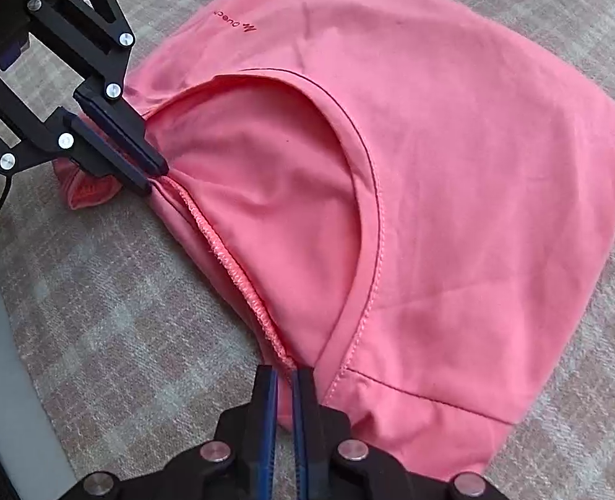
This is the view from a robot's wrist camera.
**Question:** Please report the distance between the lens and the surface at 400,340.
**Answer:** 5.1 inches

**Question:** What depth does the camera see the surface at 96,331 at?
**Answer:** 6.9 inches

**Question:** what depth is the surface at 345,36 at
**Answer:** 7.1 inches

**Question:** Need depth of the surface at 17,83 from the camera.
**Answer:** 11.3 inches

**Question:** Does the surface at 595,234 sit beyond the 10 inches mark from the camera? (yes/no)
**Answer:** no

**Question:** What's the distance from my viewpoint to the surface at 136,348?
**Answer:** 6.6 inches

